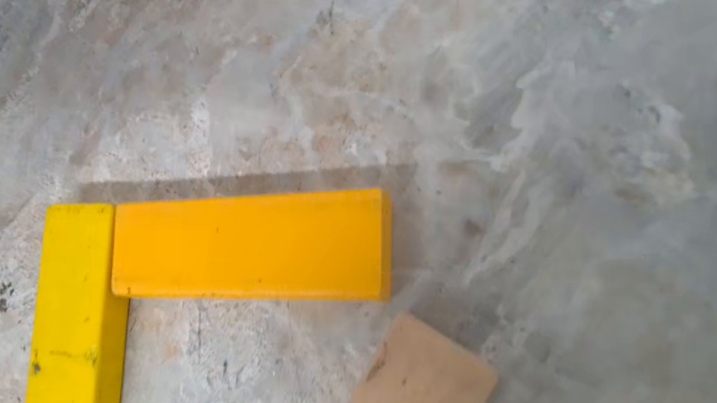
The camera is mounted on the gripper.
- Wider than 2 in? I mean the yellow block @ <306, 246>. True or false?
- False
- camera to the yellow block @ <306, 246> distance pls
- About 16.5 cm
